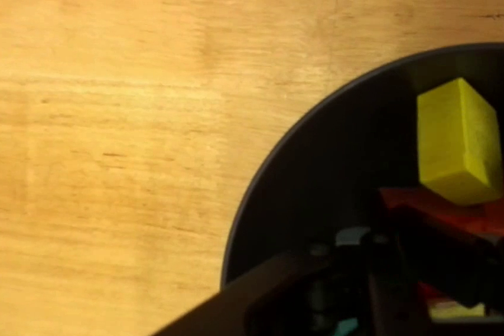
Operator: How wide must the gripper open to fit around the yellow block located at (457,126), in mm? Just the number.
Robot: 29
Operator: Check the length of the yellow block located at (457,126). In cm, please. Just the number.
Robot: 4.2
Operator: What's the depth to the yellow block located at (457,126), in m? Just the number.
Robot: 0.139
